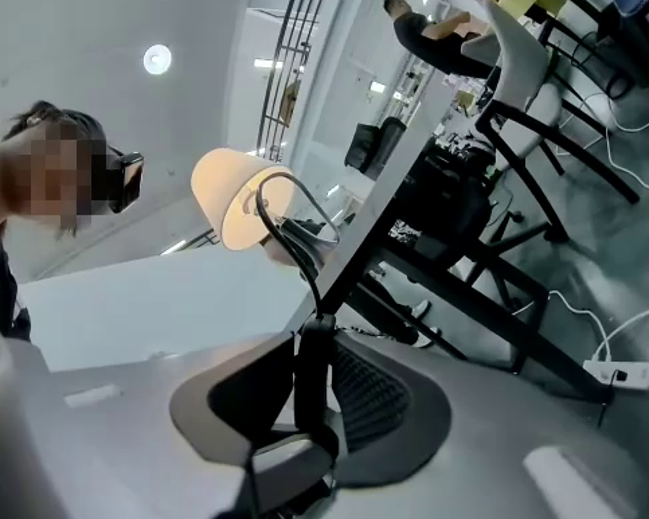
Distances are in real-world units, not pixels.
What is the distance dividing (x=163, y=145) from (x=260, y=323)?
4.627 meters

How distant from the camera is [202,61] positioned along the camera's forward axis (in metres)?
2.506

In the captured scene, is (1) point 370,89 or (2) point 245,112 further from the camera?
(2) point 245,112

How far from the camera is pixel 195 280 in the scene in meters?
2.085

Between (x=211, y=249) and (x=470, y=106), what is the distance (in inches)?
155.04

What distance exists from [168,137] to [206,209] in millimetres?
5191

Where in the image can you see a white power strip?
[618, 374]

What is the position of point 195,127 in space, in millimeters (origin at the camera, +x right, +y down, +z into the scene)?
(-3006, -3007, 3616)

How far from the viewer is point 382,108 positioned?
2.807 metres

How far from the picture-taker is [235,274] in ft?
7.654

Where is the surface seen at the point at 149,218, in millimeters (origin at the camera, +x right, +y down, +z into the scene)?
(-4941, -1034, 4580)

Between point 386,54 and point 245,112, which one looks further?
point 245,112

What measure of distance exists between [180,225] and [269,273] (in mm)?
5070

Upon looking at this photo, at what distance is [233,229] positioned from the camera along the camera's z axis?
0.398m

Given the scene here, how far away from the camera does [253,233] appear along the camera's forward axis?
1.532 ft

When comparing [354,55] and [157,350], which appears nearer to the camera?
[157,350]

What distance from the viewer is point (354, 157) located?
1.239 meters

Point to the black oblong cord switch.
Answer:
(311, 365)

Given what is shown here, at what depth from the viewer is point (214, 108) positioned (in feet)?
11.581
